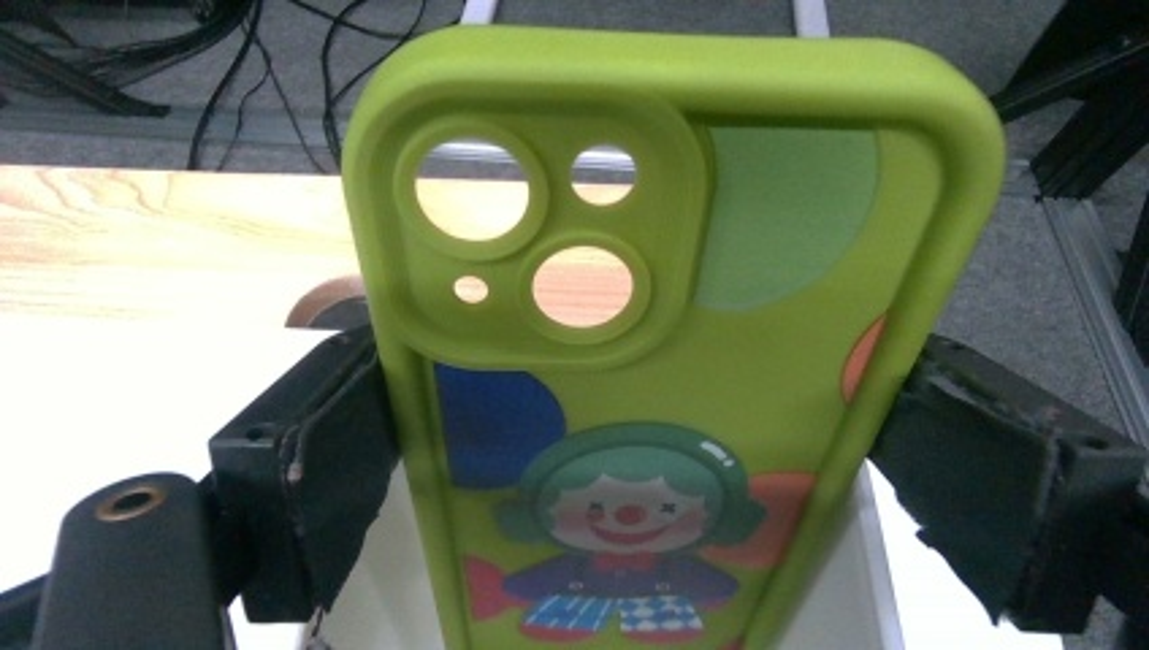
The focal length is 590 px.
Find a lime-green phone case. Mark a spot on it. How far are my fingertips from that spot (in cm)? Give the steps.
Where the fingertips would meet: pixel (619, 368), depth ~ 11.2 cm
Lime-green phone case: pixel (635, 434), depth ~ 8.6 cm
Ahead = object depth - fingertip depth = 8.6 - 11.2 = -2.6 cm
Right of the fingertips ~ 0.0 cm
Down from the fingertips ~ 0.8 cm
Total distance = sqrt(ahead**2 + right**2 + down**2) = sqrt((-2.6)**2 + 0.0**2 + 0.8**2) = 2.7 cm
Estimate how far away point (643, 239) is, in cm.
7.0
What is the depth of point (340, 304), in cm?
26.2
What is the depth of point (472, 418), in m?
0.085
